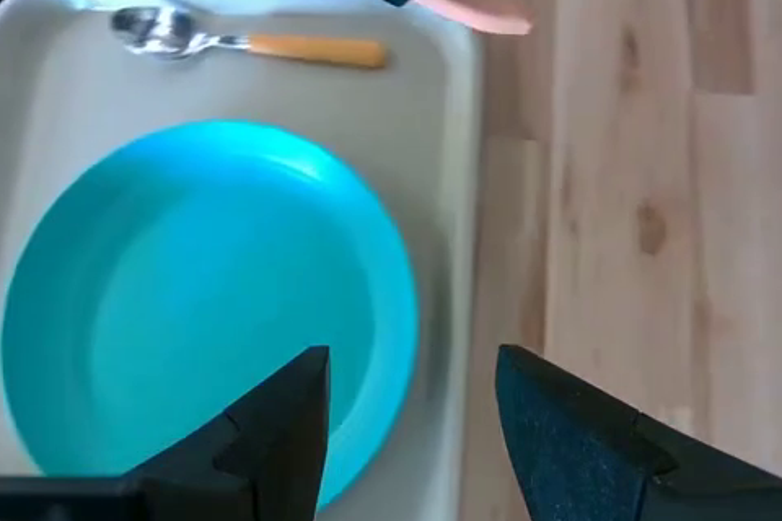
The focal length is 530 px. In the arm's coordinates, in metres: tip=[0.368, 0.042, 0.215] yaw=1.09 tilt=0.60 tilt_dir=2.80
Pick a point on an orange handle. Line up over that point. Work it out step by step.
Orange handle: pixel (341, 52)
Where the gripper would land: (425, 398)
Offset right in the image ≈ -0.051 m
Offset up in the image ≈ 0.235 m
Image right, in the arm's axes = (cos(yaw), sin(yaw)) = (cos(1.09), sin(1.09)) = (0.462, 0.887)
Image up, in the arm's axes = (-sin(yaw), cos(yaw)) = (-0.887, 0.462)
Move = offset right × image right + offset up × image up = -0.051 × (0.462, 0.887) + 0.235 × (-0.887, 0.462) = (-0.232, 0.063) m
Goal = tip + move = (0.368, 0.042) + (-0.232, 0.063) = (0.136, 0.105) m
Length of the move = √((-0.232)² + 0.063²) = 0.240 m
Lined up already (within 0.02 m)? 0.240 ≥ 0.02, so no
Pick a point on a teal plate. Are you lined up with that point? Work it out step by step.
Teal plate: pixel (214, 258)
Where the gripper would land: (425, 398)
Offset right in the image ≈ -0.134 m
Offset up in the image ≈ 0.090 m
Image right, in the arm's axes = (cos(yaw), sin(yaw)) = (cos(1.09), sin(1.09)) = (0.462, 0.887)
Image up, in the arm's axes = (-sin(yaw), cos(yaw)) = (-0.887, 0.462)
Move = offset right × image right + offset up × image up = -0.134 × (0.462, 0.887) + 0.090 × (-0.887, 0.462) = (-0.142, -0.077) m
Goal = tip + move = (0.368, 0.042) + (-0.142, -0.077) = (0.226, -0.035) m
Length of the move = √((-0.142)² + (-0.077)²) = 0.162 m
Lined up (within 0.02 m)? 0.162 ≥ 0.02, so no
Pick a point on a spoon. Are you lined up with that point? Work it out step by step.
Spoon: pixel (157, 30)
Where the gripper would land: (425, 398)
Offset right in the image ≈ -0.178 m
Offset up in the image ≈ 0.251 m
Image right, in the arm's axes = (cos(yaw), sin(yaw)) = (cos(1.09), sin(1.09)) = (0.462, 0.887)
Image up, in the arm's axes = (-sin(yaw), cos(yaw)) = (-0.887, 0.462)
Move = offset right × image right + offset up × image up = -0.178 × (0.462, 0.887) + 0.251 × (-0.887, 0.462) = (-0.305, -0.042) m
Goal = tip + move = (0.368, 0.042) + (-0.305, -0.042) = (0.063, 0.000) m
Length of the move = √((-0.305)² + (-0.042)²) = 0.308 m
Lined up (within 0.02 m)? 0.308 ≥ 0.02, so no
